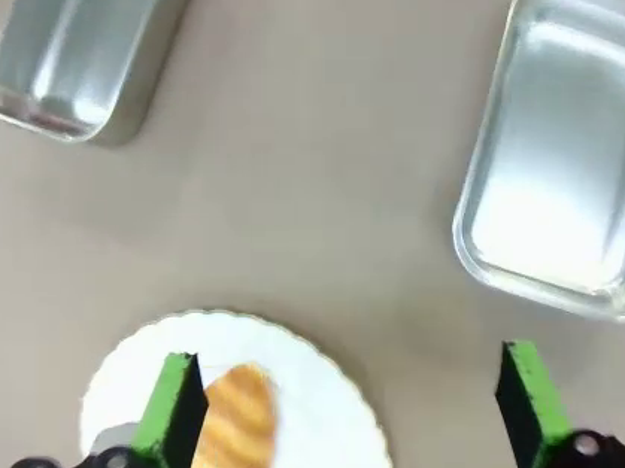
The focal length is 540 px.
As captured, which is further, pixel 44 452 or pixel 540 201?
pixel 44 452

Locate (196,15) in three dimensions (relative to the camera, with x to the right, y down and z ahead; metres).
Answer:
(-0.085, -0.157, 0.359)

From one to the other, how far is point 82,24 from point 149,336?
0.243 meters

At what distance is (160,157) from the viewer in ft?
1.184

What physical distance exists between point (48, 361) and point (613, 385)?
40.7 centimetres

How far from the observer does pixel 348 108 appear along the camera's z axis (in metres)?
0.337

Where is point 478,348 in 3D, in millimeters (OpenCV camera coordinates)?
(103, 72, 320)

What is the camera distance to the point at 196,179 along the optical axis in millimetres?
356

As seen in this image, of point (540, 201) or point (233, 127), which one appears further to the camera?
point (233, 127)

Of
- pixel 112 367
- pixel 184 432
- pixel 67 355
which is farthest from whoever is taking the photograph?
pixel 67 355

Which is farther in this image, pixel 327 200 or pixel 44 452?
pixel 44 452

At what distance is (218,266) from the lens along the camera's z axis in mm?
351

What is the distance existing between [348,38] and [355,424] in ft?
0.814

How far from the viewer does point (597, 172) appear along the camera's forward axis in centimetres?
30.6

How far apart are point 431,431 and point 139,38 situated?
1.016 ft

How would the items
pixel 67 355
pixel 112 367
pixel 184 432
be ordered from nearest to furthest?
pixel 184 432 → pixel 112 367 → pixel 67 355

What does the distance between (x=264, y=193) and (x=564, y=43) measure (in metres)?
0.221

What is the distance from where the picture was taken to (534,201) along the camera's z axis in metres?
0.314

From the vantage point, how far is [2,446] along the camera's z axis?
38.9 cm

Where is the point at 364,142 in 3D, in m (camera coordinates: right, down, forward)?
(0.033, -0.058, 0.335)

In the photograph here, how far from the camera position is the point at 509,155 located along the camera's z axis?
1.039 ft

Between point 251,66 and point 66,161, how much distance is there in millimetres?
159

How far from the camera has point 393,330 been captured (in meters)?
0.330
